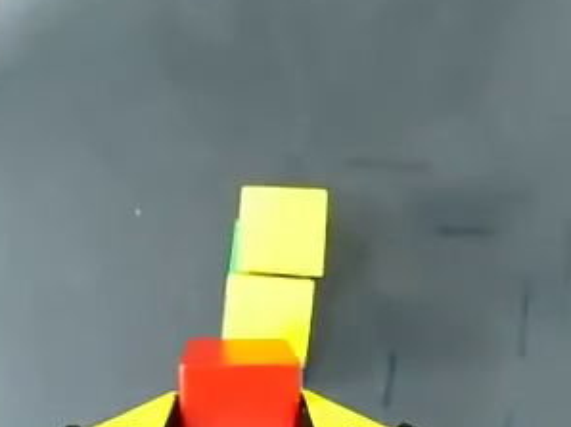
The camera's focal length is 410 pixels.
(1) In 'the yellow cube at (282,221) is ___ the camera than the red cube at (238,387)', which phrase, closer to or farther from, would make the sentence wrong?
Solution: Closer to
(2) If the photo were rotated 90 degrees clockwise, which would be further right: the yellow cube at (282,221) or the red cube at (238,387)?
Solution: The yellow cube
